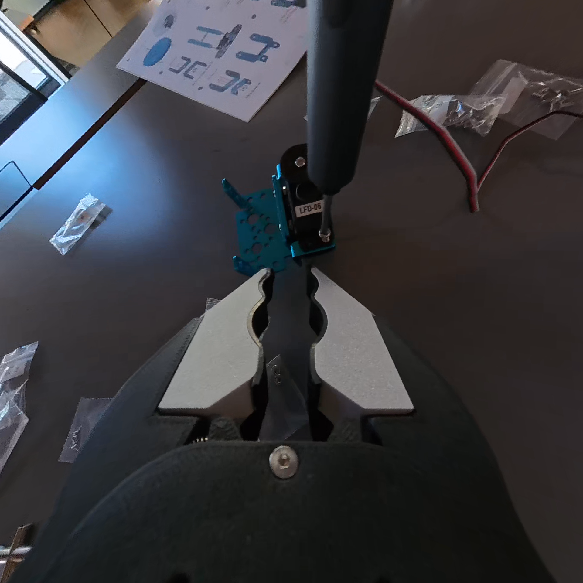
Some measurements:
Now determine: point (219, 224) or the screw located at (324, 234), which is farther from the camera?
point (219, 224)
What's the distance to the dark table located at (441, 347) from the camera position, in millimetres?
127 mm
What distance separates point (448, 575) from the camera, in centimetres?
3.7 cm
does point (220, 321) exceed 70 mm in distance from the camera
yes
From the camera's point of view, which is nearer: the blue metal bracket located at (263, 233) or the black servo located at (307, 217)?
the black servo
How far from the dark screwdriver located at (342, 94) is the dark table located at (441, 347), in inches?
4.8 in
